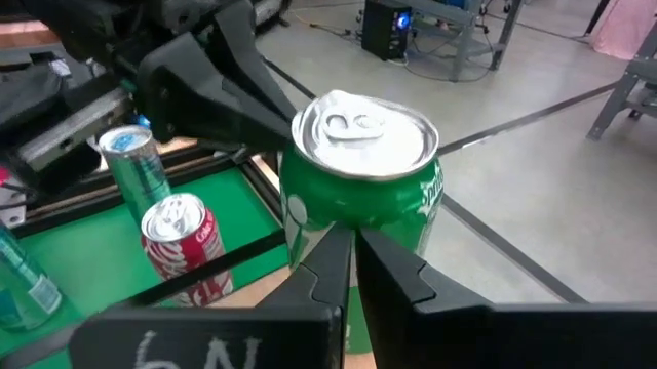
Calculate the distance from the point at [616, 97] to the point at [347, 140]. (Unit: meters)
2.767 m
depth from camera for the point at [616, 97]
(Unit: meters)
2.115 m
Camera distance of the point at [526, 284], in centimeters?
137.5 cm
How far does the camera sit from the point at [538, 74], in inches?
122.9 in
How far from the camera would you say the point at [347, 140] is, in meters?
0.119 m
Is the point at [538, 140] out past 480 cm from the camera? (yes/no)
no
